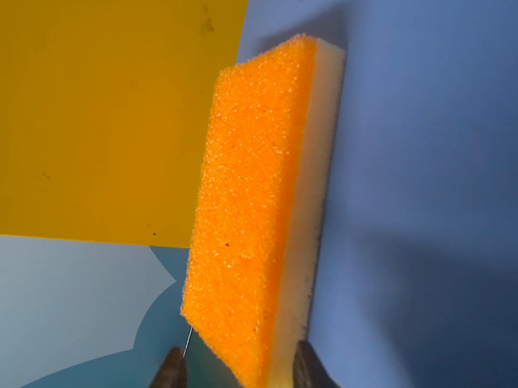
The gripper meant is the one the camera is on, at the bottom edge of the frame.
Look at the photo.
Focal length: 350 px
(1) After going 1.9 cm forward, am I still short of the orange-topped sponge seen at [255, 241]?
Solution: Yes
